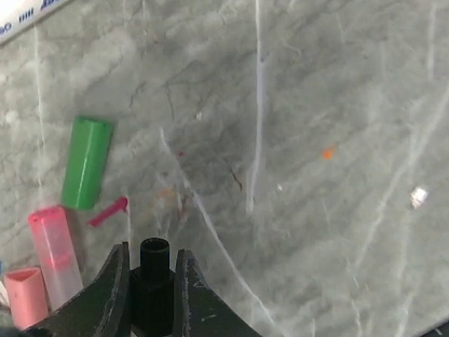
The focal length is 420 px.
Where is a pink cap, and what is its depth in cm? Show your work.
Location: (24, 283)
Edges: (10, 301), (46, 294)
Apparent size = sqrt((46 - 10)^2 + (301 - 294)^2) = 37 px
True size: about 1.2 cm
Distance from the camera = focal length * true size / apparent size = 420 * 1.2 / 37 = 13.6 cm
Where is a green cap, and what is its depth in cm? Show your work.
Location: (91, 134)
Edges: (78, 209), (94, 118)
Apparent size = sqrt((94 - 78)^2 + (209 - 118)^2) = 92 px
True size: about 3.1 cm
Distance from the camera = focal length * true size / apparent size = 420 * 3.1 / 92 = 14.2 cm
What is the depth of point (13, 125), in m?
0.140
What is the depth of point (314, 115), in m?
0.166
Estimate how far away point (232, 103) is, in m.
0.156
